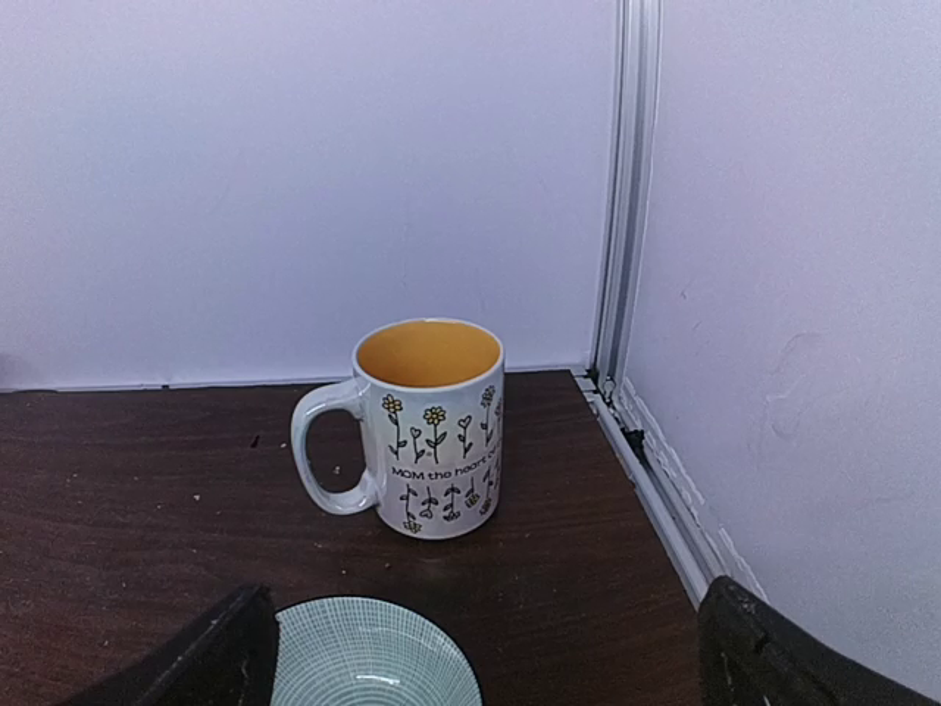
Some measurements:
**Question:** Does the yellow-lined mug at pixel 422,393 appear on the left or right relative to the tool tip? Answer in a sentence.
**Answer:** With respect to the fingers, the yellow-lined mug at pixel 422,393 is located on the left.

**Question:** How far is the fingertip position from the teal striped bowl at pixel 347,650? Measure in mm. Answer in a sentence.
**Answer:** The gap between the jaw tips and the teal striped bowl at pixel 347,650 is about 147 millimetres.

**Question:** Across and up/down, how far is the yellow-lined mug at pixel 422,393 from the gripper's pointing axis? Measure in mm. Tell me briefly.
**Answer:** The gripper should go 29 millimetres left and 31 millimetres down.

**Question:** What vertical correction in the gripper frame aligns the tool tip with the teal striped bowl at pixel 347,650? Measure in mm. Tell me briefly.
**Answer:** It's 119 millimetres down.

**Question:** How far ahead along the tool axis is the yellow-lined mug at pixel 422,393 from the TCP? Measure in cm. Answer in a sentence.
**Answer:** To be level with the yellow-lined mug at pixel 422,393, the gripper must still advance 15.3 centimetres.

